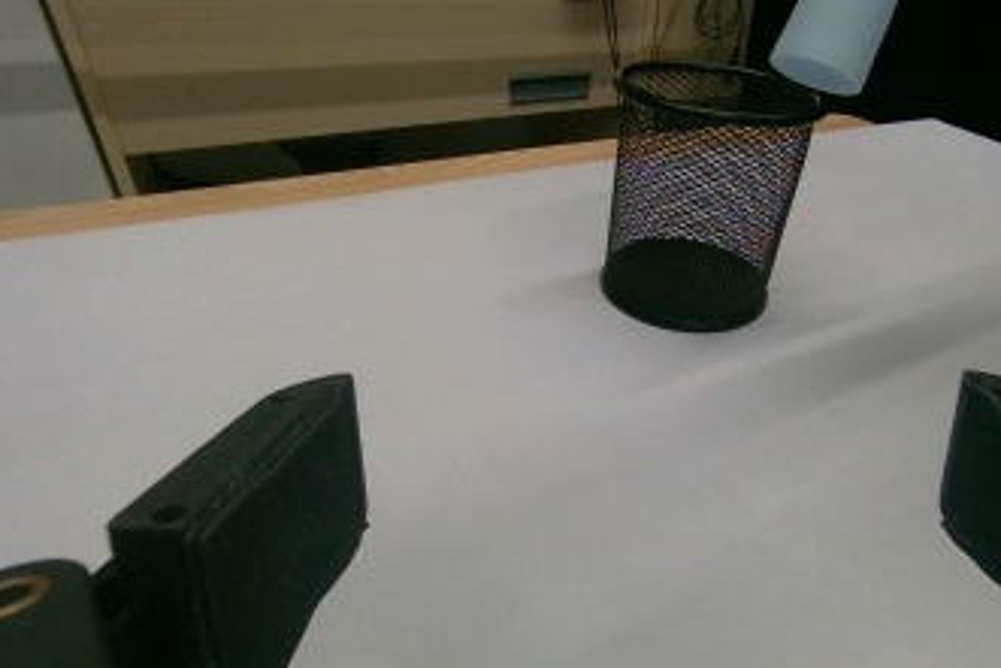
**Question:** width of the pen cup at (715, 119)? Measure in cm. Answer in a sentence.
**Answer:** The true width of the pen cup at (715, 119) is 7.6cm.

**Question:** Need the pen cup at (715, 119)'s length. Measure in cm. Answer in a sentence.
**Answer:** The actual length of the pen cup at (715, 119) is close to 12.5cm.

